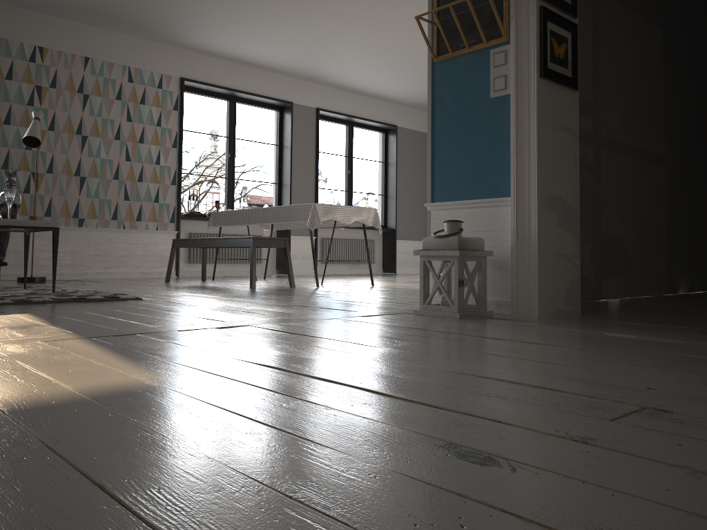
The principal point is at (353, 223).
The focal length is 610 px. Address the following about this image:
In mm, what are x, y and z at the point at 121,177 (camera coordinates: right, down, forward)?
(-2843, -558, 7474)

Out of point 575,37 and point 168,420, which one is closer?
point 168,420

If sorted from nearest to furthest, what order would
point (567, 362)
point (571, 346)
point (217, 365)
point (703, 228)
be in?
point (217, 365) → point (567, 362) → point (571, 346) → point (703, 228)

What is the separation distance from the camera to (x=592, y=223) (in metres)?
4.25

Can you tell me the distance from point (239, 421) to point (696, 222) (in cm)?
569

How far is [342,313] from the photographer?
3.07 meters

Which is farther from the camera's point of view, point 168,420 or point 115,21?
point 115,21

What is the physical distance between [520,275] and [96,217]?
5768mm

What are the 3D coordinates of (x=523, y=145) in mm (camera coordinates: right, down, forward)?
(837, -382, 3017)

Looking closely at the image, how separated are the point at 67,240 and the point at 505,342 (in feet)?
20.5

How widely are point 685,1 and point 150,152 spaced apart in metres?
6.13

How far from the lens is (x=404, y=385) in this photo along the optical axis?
1.35 m

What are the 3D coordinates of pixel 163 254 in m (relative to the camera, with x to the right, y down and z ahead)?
(-2.43, 0.40, 7.80)

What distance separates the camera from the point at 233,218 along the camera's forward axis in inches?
262

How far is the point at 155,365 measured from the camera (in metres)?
1.58

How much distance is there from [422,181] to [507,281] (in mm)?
8262

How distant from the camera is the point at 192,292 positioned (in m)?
4.71

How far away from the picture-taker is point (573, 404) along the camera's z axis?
3.94 feet

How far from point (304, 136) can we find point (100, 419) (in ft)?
28.0

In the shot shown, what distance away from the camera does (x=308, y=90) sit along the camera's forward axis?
31.2ft

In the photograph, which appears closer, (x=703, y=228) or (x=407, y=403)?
(x=407, y=403)

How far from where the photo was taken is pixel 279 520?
660mm

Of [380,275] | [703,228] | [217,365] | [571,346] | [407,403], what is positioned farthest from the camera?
[380,275]
